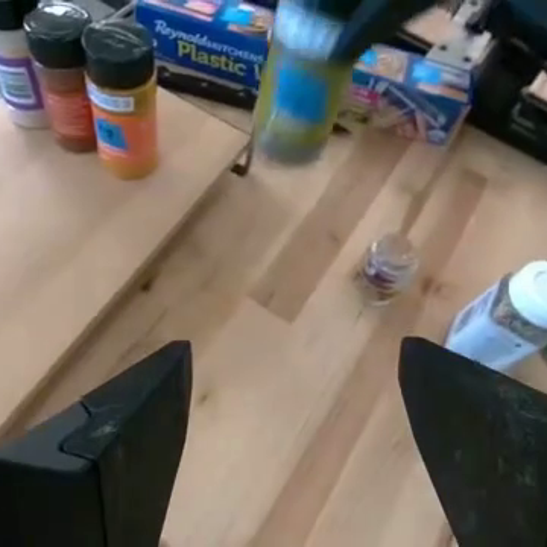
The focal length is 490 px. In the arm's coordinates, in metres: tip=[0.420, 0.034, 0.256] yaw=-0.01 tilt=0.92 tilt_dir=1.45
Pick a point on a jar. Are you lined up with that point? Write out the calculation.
Jar: at (298, 84)
Going straight down, the gripper lands at: (210, 510)
Error right in the image ≈ 0.021 m
Error up in the image ≈ 0.159 m
Image right, in the arm's axes = (cos(yaw), sin(yaw)) = (cos(-0.01), sin(-0.01)) = (1.000, -0.010)
Image up, in the arm's axes = (-sin(yaw), cos(yaw)) = (0.010, 1.000)
Move = error right · image right + error up · image up = 0.021 · (1.000, -0.010) + 0.159 · (0.010, 1.000) = (0.023, 0.159) m
New position = tip + move = (0.420, 0.034) + (0.023, 0.159) = (0.443, 0.193) m
Length of the move = √(0.023² + 0.159²) = 0.161 m
Lined up (within 0.02 m)? 0.161 ≥ 0.02, so no
